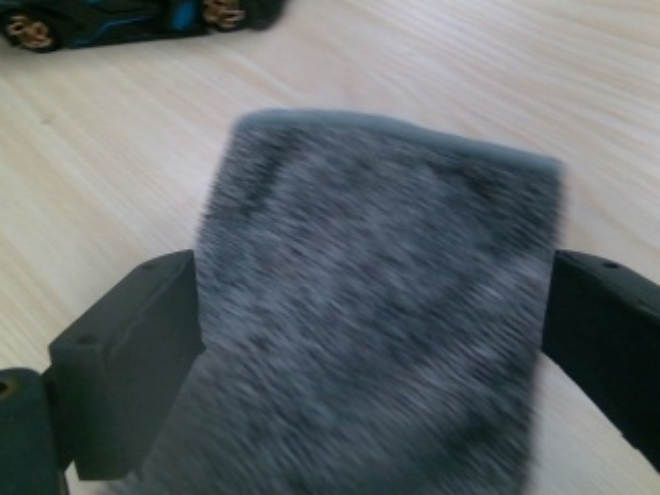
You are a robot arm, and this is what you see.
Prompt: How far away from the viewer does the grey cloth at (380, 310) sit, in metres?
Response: roughly 0.141 metres

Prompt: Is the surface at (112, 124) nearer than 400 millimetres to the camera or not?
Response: yep

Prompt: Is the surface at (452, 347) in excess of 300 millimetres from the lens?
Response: nope

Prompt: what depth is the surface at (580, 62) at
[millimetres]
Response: roughly 194 millimetres

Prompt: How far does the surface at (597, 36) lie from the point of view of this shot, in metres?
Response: roughly 0.201 metres

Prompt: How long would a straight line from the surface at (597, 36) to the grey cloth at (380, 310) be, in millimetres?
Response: roughly 167 millimetres

